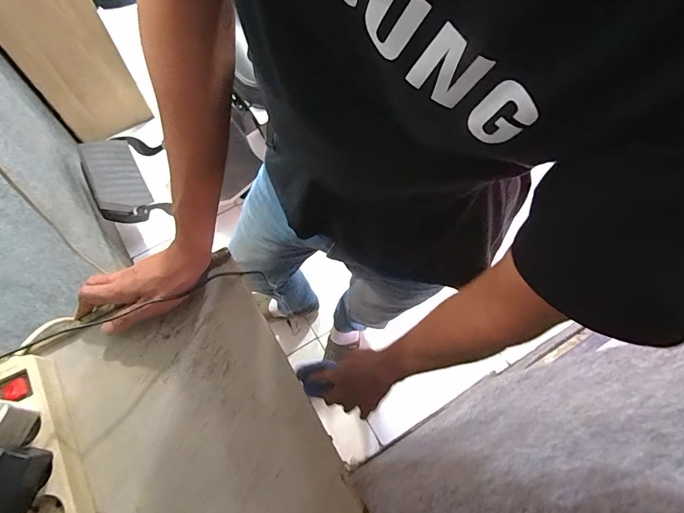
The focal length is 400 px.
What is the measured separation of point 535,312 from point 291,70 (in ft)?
0.874

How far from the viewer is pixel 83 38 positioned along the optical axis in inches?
49.75

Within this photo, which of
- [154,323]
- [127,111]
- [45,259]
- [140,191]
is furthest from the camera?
[127,111]

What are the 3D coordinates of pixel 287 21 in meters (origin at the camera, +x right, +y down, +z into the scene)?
(-0.035, -0.147, 0.253)

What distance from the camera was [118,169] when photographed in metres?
1.232

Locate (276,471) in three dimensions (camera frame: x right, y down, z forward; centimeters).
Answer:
(-7.0, 22.7, 42.6)

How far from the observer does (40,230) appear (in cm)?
78.1

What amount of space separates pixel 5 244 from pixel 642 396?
92.3cm

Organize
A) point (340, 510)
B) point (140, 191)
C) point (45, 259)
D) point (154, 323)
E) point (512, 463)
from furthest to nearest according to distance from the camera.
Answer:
1. point (140, 191)
2. point (45, 259)
3. point (512, 463)
4. point (154, 323)
5. point (340, 510)

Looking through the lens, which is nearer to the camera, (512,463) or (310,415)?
(310,415)

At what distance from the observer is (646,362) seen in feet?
1.926

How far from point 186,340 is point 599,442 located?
46.5 centimetres

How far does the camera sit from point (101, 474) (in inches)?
16.13

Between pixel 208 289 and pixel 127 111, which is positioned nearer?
pixel 208 289

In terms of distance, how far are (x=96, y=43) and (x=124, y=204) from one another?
57.7 centimetres

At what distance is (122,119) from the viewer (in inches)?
61.15

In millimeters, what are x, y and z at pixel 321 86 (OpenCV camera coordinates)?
(-15, -120, 284)

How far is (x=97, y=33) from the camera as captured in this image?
50.86 inches

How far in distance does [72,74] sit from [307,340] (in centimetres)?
118.3

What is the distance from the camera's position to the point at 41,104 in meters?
1.289

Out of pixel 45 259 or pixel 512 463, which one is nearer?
pixel 512 463

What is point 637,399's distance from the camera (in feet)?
1.598

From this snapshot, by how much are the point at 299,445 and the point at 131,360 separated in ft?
0.697
